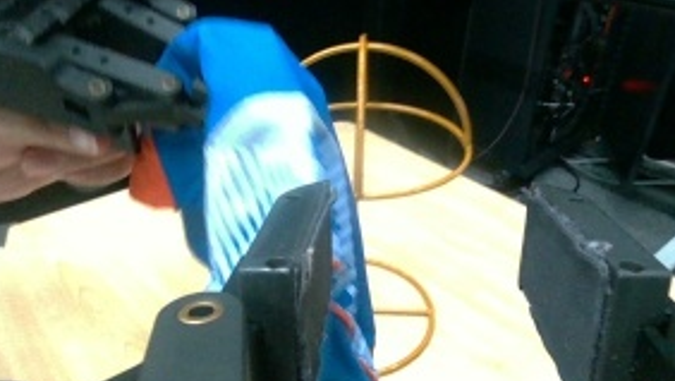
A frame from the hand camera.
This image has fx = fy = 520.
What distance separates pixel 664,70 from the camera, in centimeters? From the lens, pixel 664,70 is about 149.7 centimeters away.
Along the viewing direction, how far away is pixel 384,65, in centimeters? The range from the camera to pixel 384,65 is 171.4 centimeters.
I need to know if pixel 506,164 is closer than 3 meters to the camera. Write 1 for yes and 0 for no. 1
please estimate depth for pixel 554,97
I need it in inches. Pixel 554,97 is at a depth of 73.2 inches.
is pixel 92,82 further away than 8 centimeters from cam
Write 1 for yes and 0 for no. 1
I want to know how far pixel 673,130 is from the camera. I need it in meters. The distance from the camera to pixel 673,130 is 1.843 meters.
